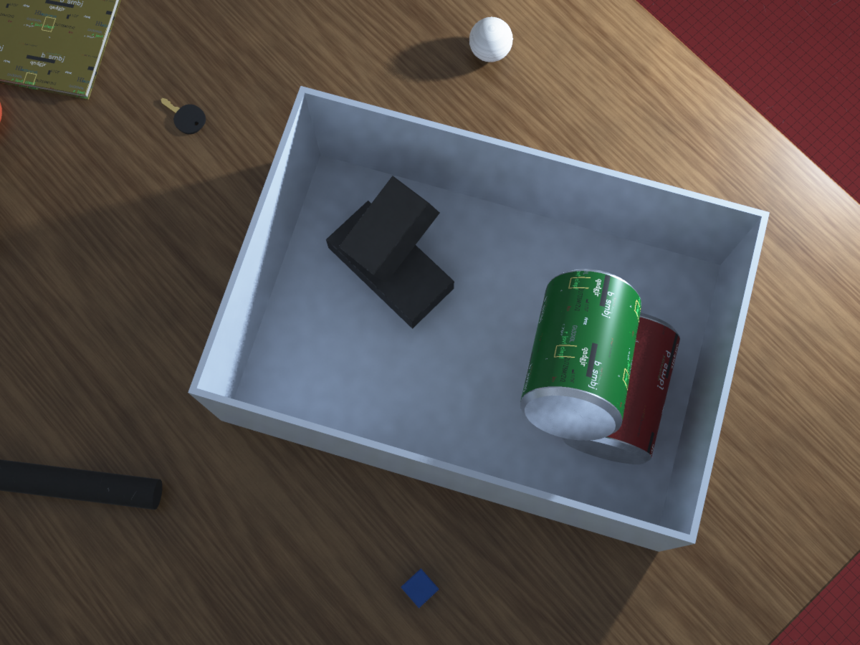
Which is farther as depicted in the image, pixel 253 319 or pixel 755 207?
pixel 755 207

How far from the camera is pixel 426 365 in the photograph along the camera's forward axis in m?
0.869

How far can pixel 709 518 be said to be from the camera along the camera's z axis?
0.837 meters

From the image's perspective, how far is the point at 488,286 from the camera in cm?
88.8

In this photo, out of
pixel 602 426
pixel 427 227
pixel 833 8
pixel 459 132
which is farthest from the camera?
pixel 833 8

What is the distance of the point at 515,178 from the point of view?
2.771 ft

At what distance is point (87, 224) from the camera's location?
90.8cm

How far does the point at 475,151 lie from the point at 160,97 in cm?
32.0

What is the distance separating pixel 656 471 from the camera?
844 millimetres

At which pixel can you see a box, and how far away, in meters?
(389,229), 0.831 meters

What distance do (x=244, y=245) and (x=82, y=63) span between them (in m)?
0.304

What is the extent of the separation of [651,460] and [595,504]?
0.197ft

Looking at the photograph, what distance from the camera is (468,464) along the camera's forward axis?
0.847 m

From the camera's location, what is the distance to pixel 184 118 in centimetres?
93.1

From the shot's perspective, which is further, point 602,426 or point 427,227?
point 427,227

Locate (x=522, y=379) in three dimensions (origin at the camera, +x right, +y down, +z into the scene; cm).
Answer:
(7.9, 4.9, 86.5)

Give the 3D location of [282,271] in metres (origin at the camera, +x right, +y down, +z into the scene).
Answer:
(-0.129, -0.045, 0.892)

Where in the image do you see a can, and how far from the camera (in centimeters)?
(582, 355), 71.6 centimeters

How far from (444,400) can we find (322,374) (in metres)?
0.107
